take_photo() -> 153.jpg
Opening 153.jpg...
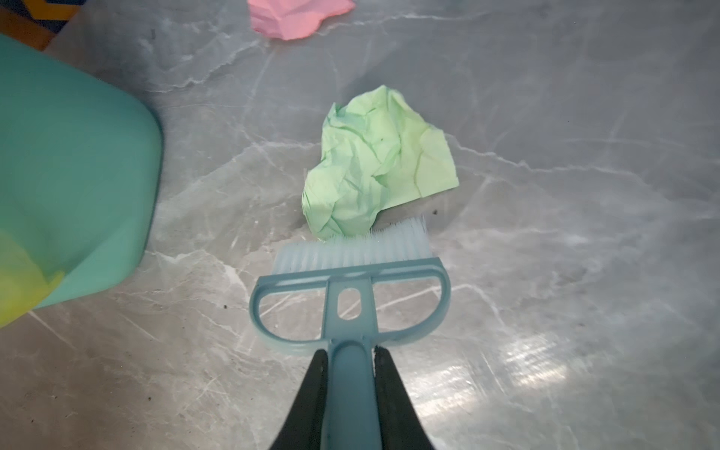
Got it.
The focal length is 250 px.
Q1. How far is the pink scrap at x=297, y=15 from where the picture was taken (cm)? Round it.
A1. 20

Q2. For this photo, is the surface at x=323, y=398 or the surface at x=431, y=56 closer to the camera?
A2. surface at x=323, y=398

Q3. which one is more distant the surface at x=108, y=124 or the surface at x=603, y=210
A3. surface at x=108, y=124

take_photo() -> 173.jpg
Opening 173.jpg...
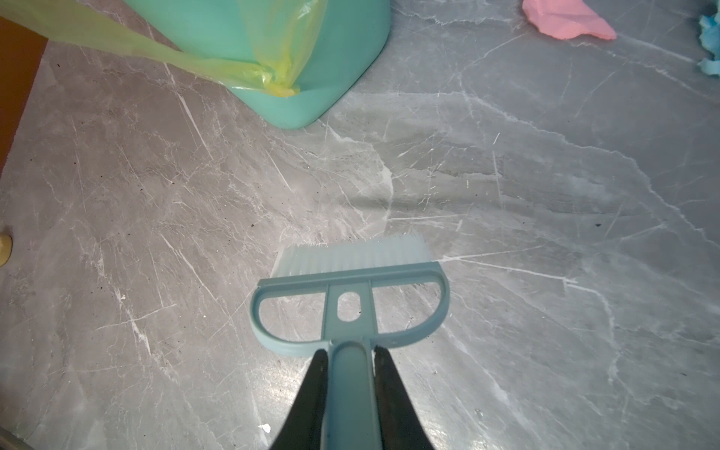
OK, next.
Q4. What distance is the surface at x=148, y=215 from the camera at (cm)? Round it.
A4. 35

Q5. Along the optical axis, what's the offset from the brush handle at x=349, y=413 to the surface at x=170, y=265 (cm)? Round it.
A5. 25

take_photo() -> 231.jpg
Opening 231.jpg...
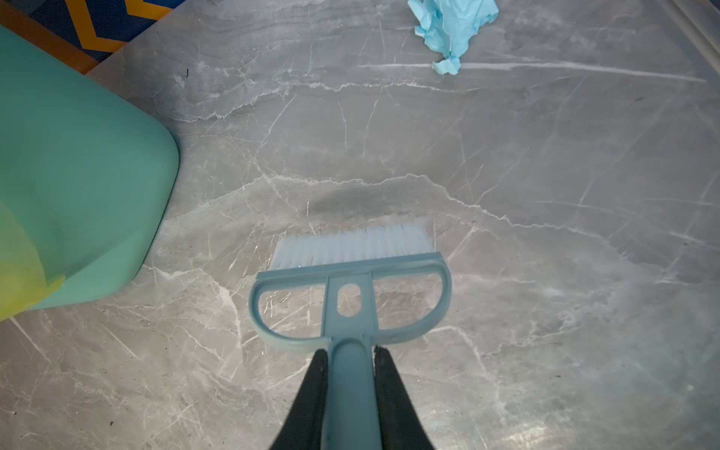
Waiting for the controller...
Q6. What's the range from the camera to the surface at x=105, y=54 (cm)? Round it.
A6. 36

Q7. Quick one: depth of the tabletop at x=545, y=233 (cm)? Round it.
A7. 17

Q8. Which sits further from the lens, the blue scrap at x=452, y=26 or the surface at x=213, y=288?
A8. surface at x=213, y=288

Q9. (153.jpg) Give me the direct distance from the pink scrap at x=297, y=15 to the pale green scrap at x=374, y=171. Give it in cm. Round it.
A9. 13

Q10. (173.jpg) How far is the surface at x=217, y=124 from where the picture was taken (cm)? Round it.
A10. 34

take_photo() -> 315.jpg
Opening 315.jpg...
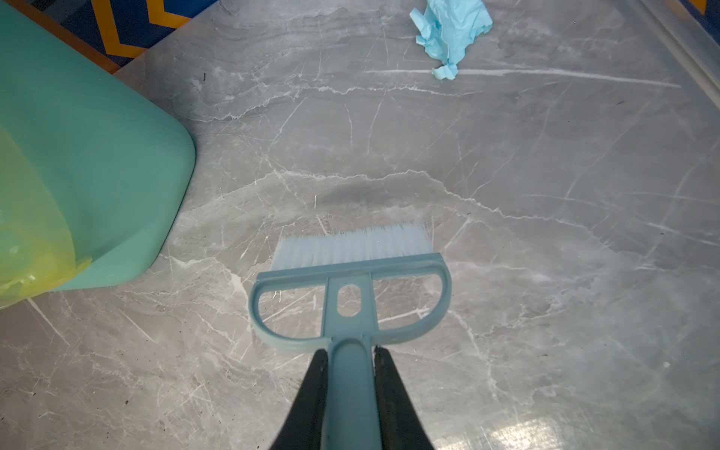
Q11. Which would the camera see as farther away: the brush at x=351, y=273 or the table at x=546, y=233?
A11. table

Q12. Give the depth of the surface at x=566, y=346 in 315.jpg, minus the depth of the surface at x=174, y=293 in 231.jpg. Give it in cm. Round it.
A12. -8

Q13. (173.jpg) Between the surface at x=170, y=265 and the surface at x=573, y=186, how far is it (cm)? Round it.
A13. 43

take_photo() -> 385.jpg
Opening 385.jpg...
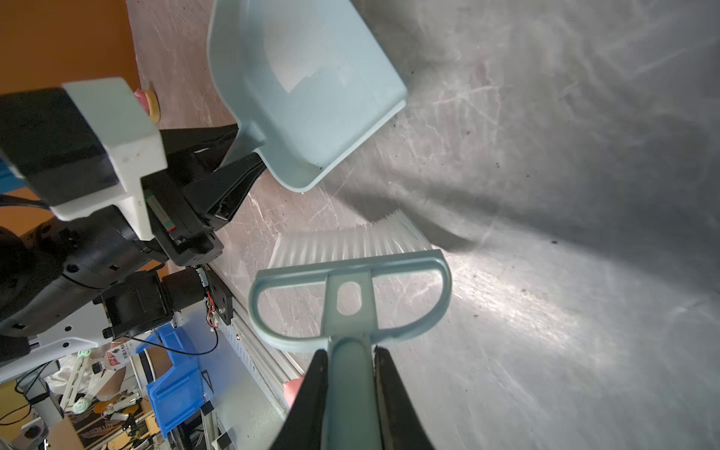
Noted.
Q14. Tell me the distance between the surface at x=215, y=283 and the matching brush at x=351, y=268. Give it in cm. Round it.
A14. 41

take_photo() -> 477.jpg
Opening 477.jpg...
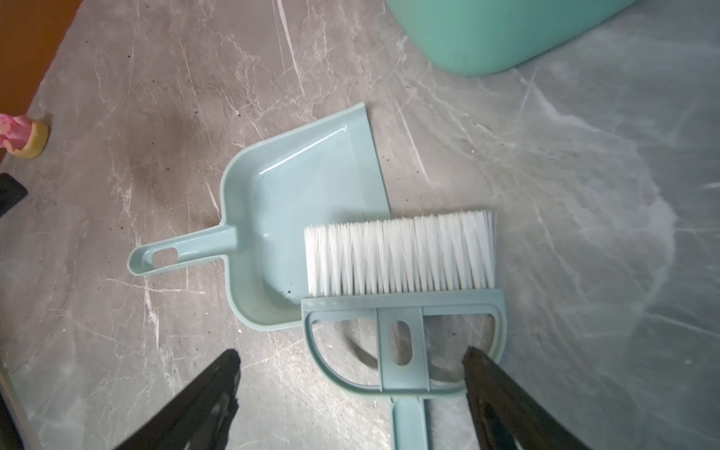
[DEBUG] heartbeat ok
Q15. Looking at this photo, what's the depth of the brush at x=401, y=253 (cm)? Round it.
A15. 14

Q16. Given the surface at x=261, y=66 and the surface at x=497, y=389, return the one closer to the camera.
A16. surface at x=497, y=389

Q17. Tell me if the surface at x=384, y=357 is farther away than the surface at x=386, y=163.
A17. no

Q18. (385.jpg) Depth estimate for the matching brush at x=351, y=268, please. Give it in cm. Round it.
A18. 12

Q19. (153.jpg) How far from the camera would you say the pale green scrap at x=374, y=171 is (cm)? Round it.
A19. 18

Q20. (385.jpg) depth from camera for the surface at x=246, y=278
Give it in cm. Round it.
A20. 37

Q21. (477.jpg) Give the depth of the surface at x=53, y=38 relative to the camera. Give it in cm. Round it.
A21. 41

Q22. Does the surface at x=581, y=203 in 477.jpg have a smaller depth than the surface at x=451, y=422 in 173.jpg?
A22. yes

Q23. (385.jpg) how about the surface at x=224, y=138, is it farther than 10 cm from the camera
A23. yes

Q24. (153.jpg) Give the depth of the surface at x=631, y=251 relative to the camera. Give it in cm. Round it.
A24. 14

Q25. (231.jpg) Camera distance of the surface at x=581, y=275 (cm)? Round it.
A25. 16

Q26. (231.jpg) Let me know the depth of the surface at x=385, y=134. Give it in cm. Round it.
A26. 21

